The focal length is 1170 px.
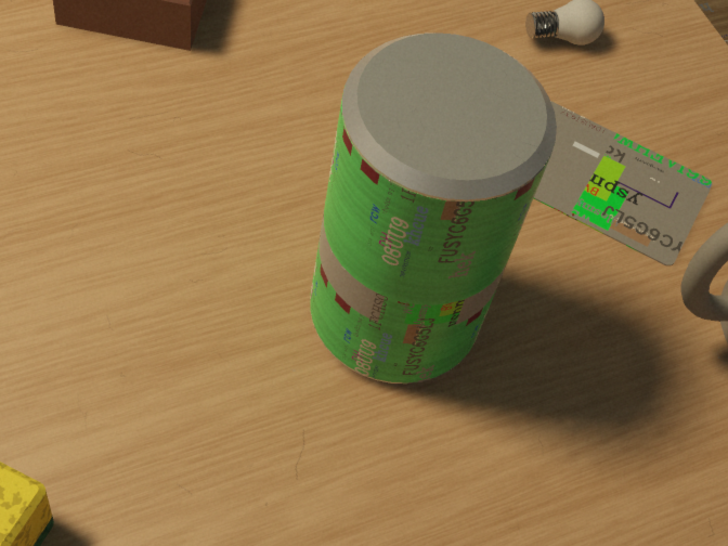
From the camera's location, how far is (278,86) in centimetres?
51.0

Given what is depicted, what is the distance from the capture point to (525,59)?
0.538 m

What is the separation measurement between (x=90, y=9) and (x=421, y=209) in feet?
0.745

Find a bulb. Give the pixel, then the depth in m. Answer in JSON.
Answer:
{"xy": [568, 22], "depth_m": 0.531}

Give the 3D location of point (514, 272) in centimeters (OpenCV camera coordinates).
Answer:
(6.0, 0.0, 47.2)

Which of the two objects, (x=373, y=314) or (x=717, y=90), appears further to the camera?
(x=717, y=90)

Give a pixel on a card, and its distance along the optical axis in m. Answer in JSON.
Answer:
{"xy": [621, 187], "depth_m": 0.502}

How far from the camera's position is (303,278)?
1.501 ft

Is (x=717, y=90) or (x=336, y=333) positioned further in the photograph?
(x=717, y=90)

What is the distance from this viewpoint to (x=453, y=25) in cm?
54.4

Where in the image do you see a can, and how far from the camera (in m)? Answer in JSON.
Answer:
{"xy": [425, 202], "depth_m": 0.341}

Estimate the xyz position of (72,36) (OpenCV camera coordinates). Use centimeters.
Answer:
(-12.7, -10.3, 51.1)

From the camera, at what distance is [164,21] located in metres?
0.501

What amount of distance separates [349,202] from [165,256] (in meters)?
0.117

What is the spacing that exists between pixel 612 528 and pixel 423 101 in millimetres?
171

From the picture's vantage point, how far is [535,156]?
347 millimetres

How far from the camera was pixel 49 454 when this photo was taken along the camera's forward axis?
0.405 m

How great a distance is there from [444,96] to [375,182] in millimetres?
35

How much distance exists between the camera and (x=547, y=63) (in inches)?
21.18
